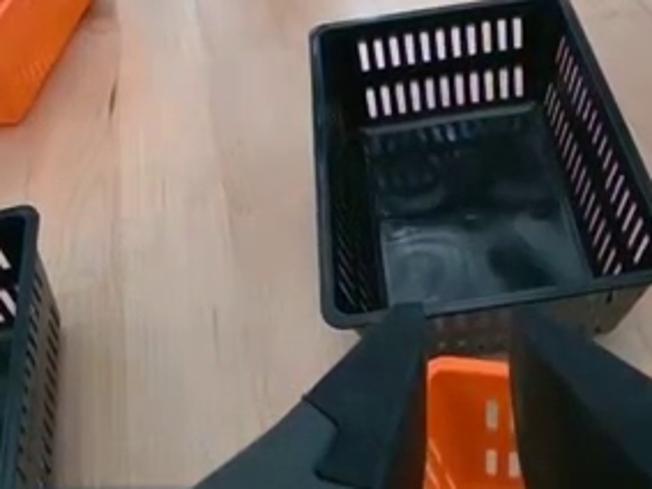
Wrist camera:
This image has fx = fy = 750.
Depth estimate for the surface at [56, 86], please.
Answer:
about 42cm
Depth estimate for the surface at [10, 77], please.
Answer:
about 39cm
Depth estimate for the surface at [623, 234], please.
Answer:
about 25cm
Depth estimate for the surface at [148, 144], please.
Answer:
about 38cm
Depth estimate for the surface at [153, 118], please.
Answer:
about 39cm
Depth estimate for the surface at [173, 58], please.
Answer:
about 42cm
